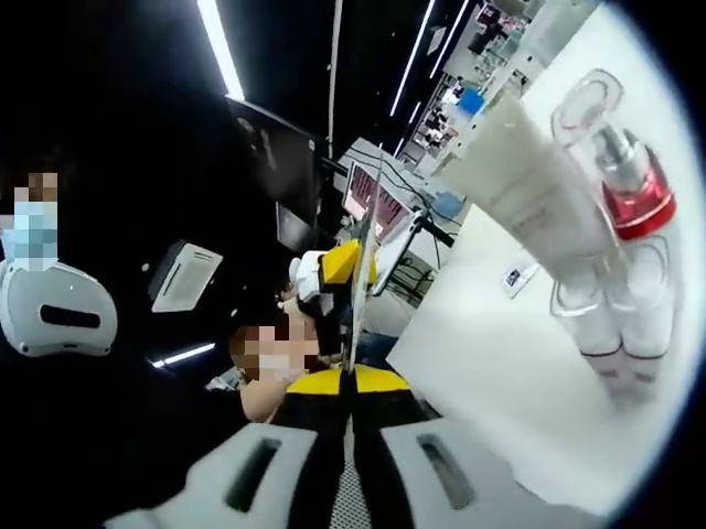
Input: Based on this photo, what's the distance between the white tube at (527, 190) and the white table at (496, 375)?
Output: roughly 0.21 metres
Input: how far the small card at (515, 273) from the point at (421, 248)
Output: roughly 1.99 metres
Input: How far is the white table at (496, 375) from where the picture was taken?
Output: Roughly 0.19 metres from the viewpoint.
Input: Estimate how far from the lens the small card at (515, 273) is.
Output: 0.27 metres or so.
